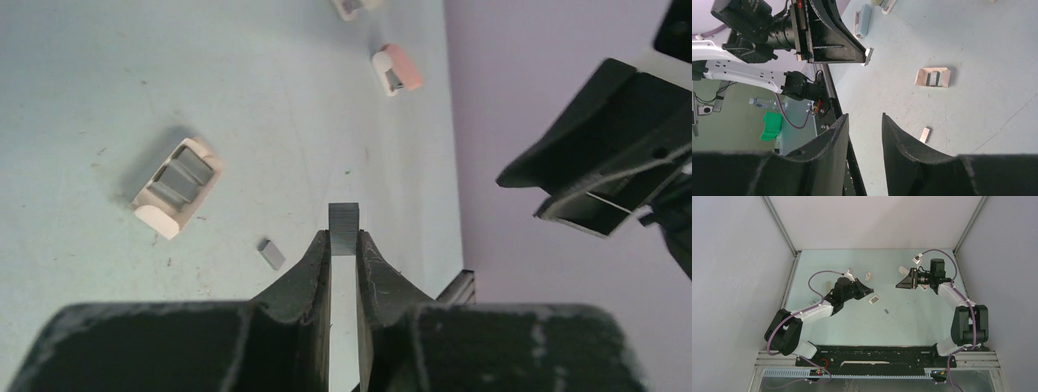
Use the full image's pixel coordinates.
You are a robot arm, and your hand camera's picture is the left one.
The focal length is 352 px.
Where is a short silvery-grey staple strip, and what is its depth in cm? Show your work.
Location: (344, 220)
Endpoints: (344, 203), (344, 255)
Apparent size = 255 - 203 = 52 px
Actual size ≈ 2.1 cm
Depth = focal length · actual size / apparent size = 352 · 2.1 / 52 = 14.2 cm
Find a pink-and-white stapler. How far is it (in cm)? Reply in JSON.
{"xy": [396, 69], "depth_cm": 44.0}
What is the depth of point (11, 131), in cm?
17.3
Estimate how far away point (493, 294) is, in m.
0.76
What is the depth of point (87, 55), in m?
0.20
